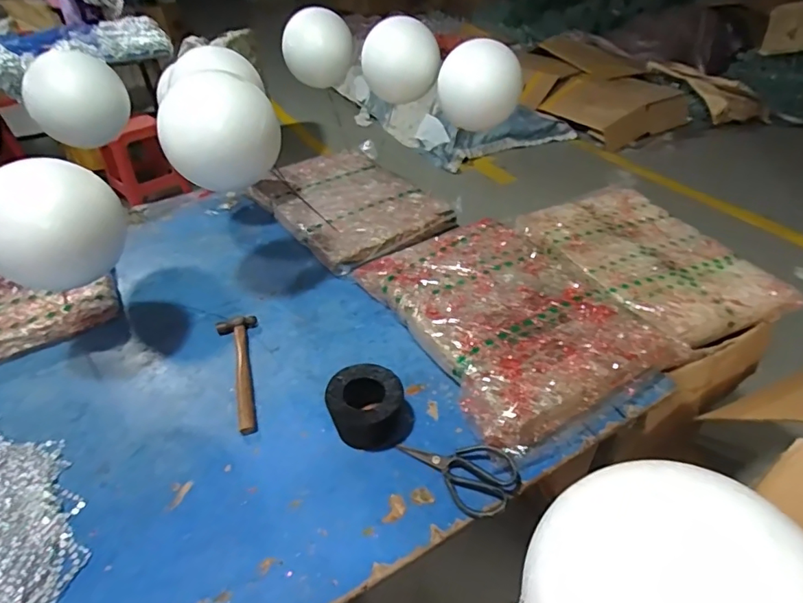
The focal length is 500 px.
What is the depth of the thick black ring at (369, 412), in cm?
77.8
